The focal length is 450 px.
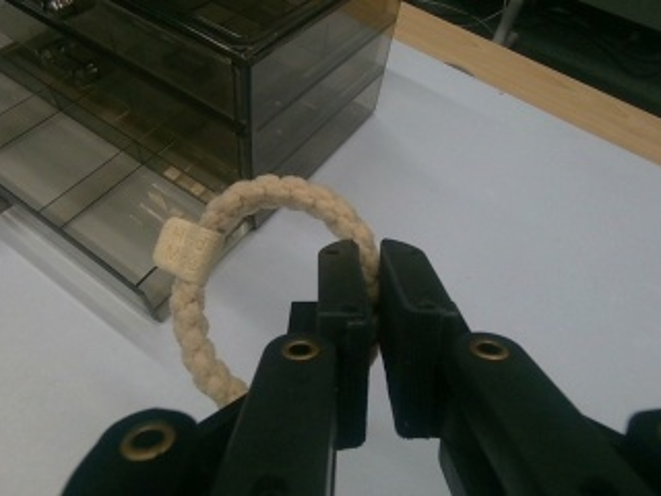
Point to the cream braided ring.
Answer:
[238,275]

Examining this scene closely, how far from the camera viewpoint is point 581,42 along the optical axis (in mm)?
1737

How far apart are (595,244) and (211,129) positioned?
22.8cm

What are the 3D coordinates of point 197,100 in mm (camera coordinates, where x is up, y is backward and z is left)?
(64, -192, 58)

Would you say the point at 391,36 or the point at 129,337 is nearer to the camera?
the point at 129,337

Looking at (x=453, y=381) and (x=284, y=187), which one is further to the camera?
(x=284, y=187)

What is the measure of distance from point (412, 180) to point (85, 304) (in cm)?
19.4

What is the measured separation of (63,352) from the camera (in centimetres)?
19.4

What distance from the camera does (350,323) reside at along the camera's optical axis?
0.069m

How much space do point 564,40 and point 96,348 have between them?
2.026 meters

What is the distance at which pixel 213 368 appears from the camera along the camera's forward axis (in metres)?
0.088

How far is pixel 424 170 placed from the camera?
0.944 ft

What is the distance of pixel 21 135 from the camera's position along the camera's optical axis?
0.853 ft

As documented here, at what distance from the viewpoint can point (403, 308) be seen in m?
0.072

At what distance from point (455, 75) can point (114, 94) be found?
0.249 meters

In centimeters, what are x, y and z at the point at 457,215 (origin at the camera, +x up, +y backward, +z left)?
(1.9, -26.9, -7.5)

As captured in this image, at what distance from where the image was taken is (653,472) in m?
0.051

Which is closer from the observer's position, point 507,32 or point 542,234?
point 542,234
